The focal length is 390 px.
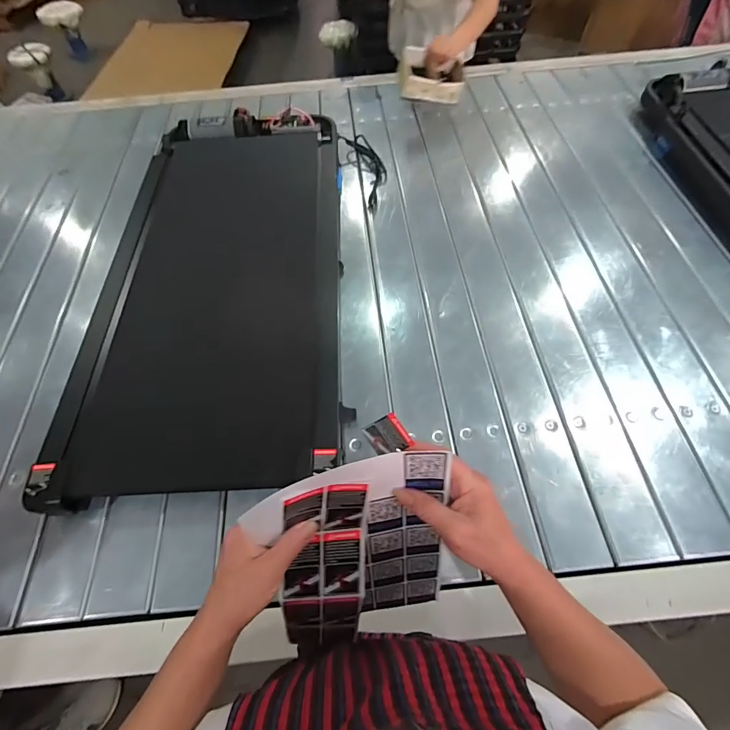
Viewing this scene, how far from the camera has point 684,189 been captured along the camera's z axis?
1.086 metres

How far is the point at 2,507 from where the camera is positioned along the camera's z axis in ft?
2.224

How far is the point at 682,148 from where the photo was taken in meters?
1.086

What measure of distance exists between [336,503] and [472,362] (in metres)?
0.528

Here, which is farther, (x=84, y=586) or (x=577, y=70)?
(x=577, y=70)

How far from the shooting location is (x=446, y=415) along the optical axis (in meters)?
0.730

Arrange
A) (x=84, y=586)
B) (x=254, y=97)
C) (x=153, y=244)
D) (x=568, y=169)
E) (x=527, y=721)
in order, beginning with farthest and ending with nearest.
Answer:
(x=254, y=97)
(x=568, y=169)
(x=153, y=244)
(x=84, y=586)
(x=527, y=721)

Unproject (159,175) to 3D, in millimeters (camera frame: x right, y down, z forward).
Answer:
(-536, -495, 1028)

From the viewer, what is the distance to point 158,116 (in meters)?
1.354

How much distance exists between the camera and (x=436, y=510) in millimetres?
329

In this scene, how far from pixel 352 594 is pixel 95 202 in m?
1.251

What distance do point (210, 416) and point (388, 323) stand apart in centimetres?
50.1

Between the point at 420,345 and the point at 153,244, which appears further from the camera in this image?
the point at 153,244

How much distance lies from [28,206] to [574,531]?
5.261ft

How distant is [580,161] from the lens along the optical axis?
1.187 m

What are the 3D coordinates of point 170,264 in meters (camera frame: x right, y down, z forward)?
(-0.455, -0.234, 0.922)

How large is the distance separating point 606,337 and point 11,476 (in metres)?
1.172

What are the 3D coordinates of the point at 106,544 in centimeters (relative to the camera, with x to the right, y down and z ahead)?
(-42.7, 29.6, 65.1)

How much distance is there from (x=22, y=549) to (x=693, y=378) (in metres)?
1.223

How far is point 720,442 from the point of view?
0.703 meters

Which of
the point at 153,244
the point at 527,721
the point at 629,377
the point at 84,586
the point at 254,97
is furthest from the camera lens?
the point at 254,97

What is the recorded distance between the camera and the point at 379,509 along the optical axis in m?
0.358

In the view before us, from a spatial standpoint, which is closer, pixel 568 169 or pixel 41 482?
pixel 41 482
